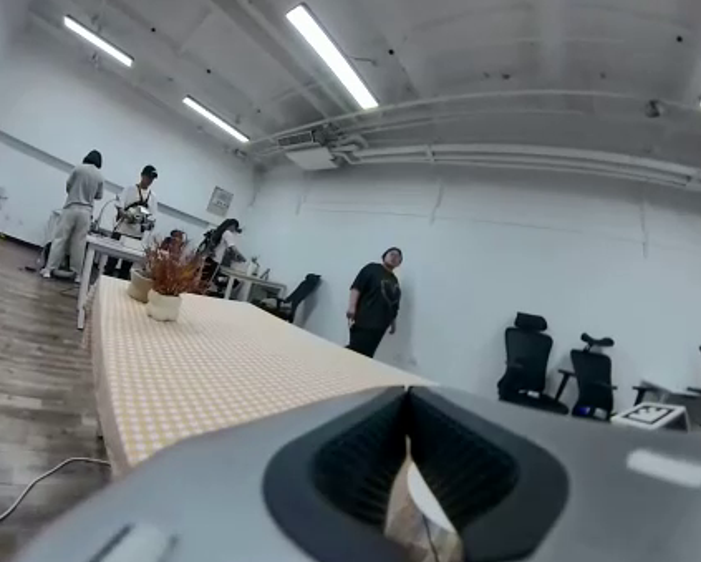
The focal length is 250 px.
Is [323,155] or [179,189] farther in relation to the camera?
[179,189]

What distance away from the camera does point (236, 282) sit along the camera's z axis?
4.719 metres

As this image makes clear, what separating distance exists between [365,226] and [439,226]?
107.8cm

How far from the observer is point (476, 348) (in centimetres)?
232.4

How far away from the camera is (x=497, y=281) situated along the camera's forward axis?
2.316 meters

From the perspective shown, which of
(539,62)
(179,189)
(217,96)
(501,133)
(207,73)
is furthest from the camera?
(179,189)

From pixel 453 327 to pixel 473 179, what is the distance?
1826 millimetres

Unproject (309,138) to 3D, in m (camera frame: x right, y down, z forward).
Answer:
(-0.664, -2.056, 3.344)

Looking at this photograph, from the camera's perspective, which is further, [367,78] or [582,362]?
[367,78]

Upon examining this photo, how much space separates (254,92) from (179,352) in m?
4.181

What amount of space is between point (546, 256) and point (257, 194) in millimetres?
5438

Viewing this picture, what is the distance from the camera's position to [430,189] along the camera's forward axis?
2.986 meters

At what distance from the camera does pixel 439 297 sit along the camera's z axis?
2647 millimetres

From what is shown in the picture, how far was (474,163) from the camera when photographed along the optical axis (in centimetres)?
231.4

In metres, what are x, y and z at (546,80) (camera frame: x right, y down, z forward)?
(2.053, -2.220, 1.694)

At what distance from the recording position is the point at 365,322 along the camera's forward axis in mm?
2379

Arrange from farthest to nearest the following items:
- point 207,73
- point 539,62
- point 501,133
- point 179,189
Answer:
point 179,189, point 207,73, point 501,133, point 539,62

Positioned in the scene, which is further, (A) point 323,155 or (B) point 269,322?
(A) point 323,155

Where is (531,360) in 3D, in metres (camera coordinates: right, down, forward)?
(1.612, 0.771, 1.867)

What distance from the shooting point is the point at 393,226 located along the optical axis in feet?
10.430

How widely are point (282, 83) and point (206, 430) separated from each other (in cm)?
404.0

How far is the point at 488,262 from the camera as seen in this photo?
2411 mm

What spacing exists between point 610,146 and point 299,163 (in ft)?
15.435
